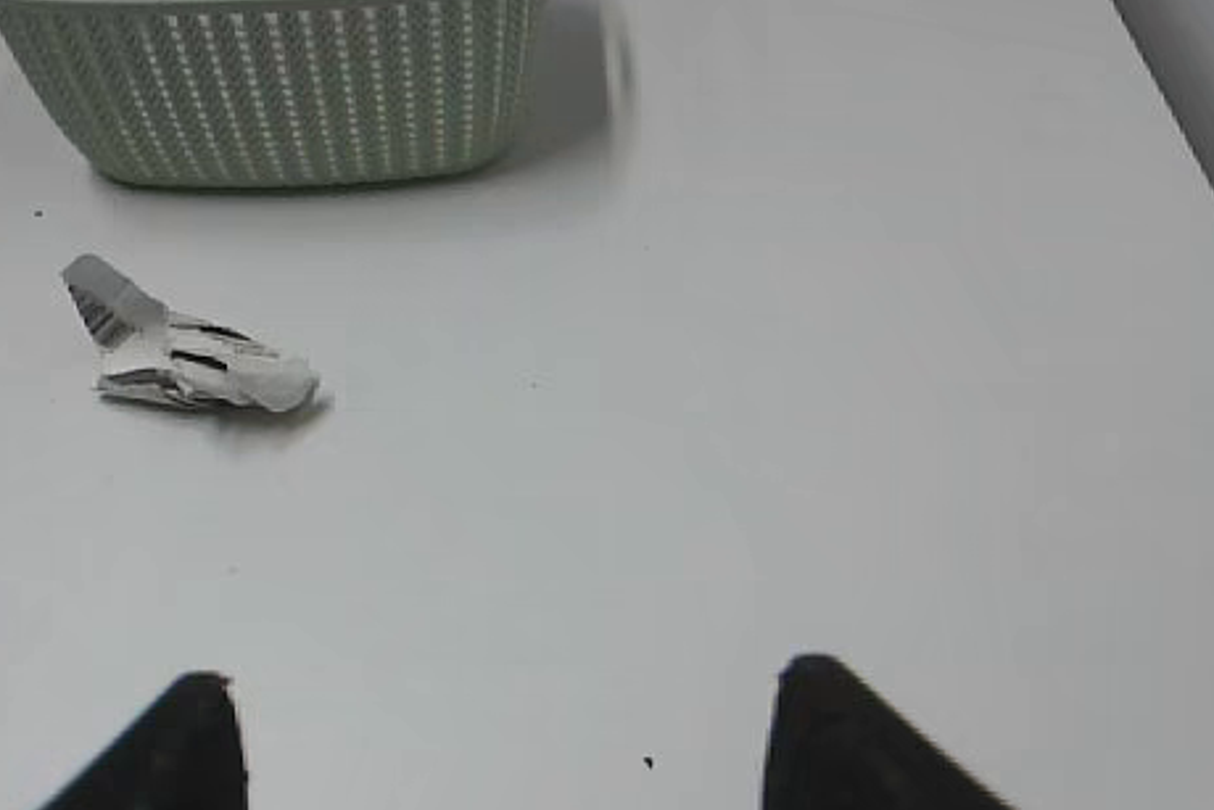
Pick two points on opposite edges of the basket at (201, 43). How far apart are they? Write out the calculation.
Real size ≈ 18.6 cm
Edges: (9, 46), (534, 46)
Size in the image = 534 − 9 = 525 px
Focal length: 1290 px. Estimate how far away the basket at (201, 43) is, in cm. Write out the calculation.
Distance = focal length × real size / size in the image = 1290 × 18.6 / 525 = 45.7 cm
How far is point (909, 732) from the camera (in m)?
0.104
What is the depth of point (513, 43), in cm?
46.6
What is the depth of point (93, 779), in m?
0.096
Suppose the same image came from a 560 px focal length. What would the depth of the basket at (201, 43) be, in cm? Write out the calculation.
Distance = focal length × real size / size in the image = 560 × 18.6 / 525 = 19.8 cm
